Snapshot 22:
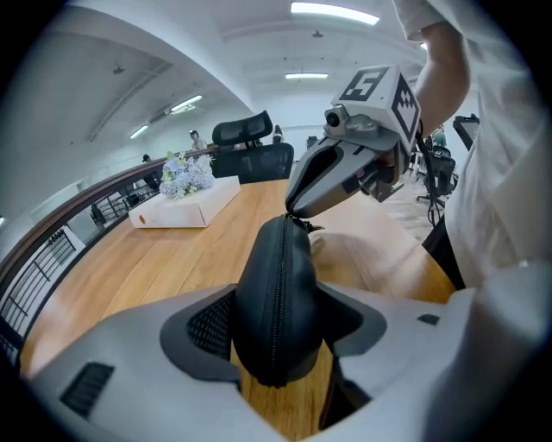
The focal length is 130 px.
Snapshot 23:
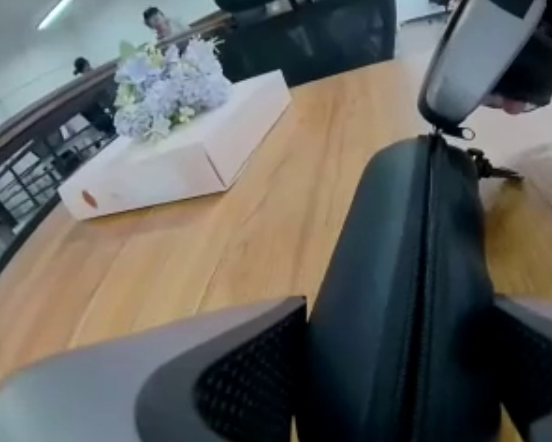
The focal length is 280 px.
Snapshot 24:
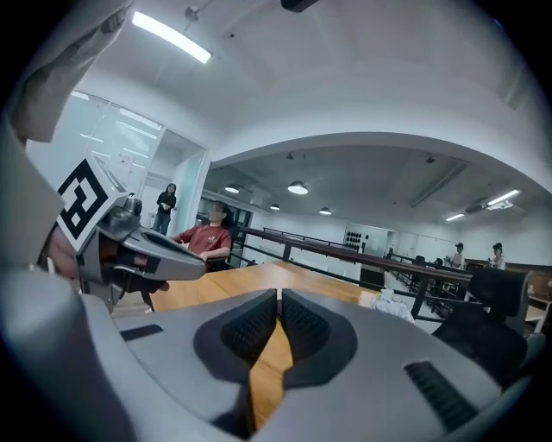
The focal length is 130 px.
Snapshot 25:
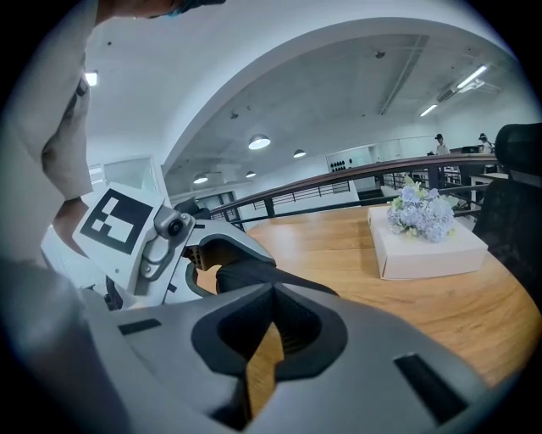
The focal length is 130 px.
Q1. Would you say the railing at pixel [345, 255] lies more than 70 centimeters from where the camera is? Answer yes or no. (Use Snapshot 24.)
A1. yes

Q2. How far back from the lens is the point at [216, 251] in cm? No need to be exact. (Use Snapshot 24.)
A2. 102 centimeters

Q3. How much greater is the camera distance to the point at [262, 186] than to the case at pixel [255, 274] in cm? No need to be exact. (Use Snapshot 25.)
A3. 616 centimeters

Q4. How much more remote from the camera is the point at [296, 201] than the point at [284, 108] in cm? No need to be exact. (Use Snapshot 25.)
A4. 308 centimeters

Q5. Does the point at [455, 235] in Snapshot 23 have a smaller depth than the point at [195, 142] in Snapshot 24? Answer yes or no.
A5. yes

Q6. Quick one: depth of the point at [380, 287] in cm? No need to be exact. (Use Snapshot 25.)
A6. 18 centimeters

